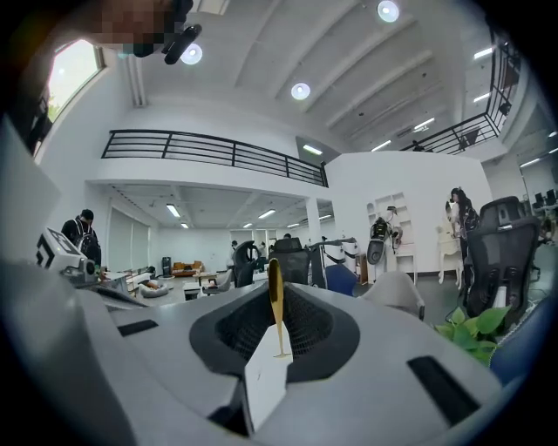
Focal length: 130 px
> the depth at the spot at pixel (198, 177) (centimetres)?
217.3 centimetres.
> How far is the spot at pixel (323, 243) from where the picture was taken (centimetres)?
267.2 centimetres.
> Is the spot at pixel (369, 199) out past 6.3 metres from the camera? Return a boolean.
False
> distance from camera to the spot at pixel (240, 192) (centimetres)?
319.6 centimetres.
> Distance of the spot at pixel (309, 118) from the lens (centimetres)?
448.9 centimetres.
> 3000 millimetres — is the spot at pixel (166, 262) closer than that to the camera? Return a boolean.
False
